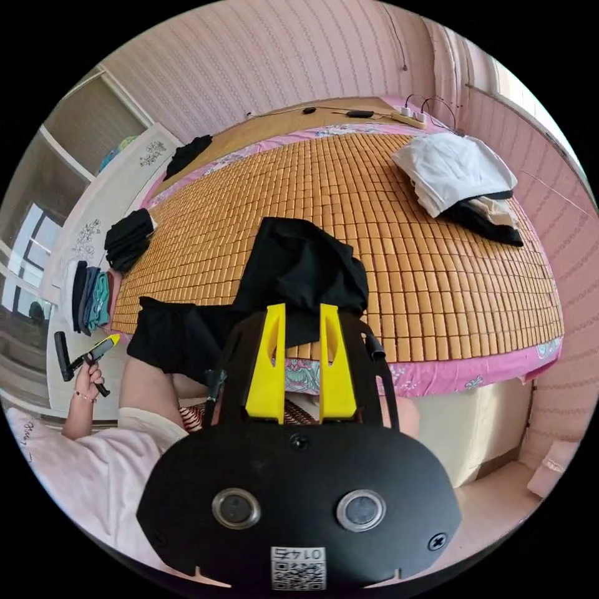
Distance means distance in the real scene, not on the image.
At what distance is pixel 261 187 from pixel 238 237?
231mm

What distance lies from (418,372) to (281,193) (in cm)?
58.9

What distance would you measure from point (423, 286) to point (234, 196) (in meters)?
0.67

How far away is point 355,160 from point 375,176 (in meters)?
0.13

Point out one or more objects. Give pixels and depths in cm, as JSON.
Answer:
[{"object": "floral bed sheet", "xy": [449, 374], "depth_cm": 24.0}]

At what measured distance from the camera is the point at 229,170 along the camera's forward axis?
2.188ft

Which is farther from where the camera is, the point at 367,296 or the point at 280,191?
the point at 280,191

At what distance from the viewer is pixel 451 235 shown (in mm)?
301

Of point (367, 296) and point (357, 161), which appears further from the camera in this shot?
point (357, 161)

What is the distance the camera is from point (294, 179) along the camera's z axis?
0.49m

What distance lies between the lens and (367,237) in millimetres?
357

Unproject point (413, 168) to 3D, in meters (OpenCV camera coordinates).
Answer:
(0.286, -0.354, 0.309)

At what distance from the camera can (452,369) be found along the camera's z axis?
23.8 cm

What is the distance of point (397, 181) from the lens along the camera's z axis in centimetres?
38.7

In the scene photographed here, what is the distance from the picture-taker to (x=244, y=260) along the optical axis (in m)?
0.43

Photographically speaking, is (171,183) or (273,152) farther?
(171,183)

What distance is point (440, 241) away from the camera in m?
0.30

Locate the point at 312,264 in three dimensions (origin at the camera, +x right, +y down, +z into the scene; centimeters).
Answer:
(2.3, -8.9, 35.4)
